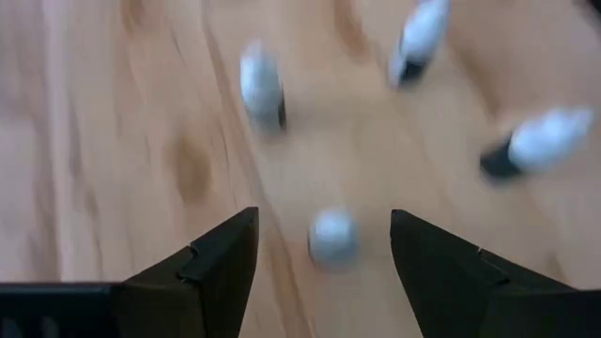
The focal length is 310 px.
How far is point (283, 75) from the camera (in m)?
0.17
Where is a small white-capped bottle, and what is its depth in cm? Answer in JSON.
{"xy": [259, 79], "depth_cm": 11.9}
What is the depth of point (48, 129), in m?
0.16
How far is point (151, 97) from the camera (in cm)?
16.5
